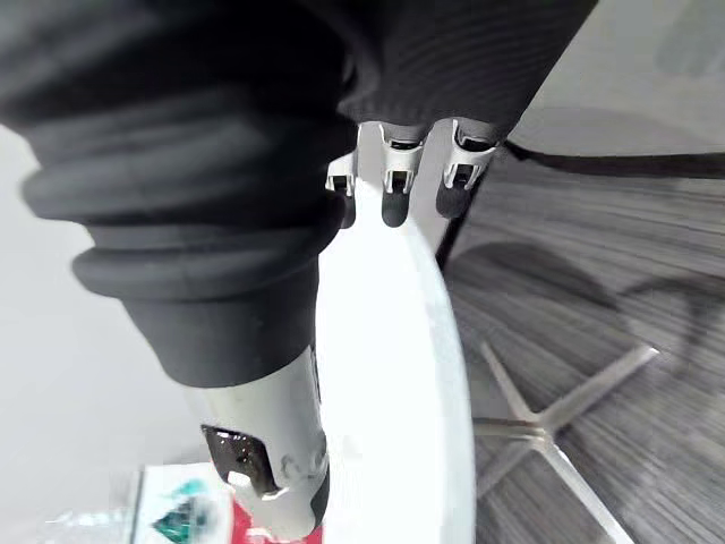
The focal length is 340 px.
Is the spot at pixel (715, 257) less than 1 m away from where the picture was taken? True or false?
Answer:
True
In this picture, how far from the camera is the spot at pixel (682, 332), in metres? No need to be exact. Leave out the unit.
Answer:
0.52
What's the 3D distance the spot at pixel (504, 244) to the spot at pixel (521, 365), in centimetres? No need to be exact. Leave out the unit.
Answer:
30
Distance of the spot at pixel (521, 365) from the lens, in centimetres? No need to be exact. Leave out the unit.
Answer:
73
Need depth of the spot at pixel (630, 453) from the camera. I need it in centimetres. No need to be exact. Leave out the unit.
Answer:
54
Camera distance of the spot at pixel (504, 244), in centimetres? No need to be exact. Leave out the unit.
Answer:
85
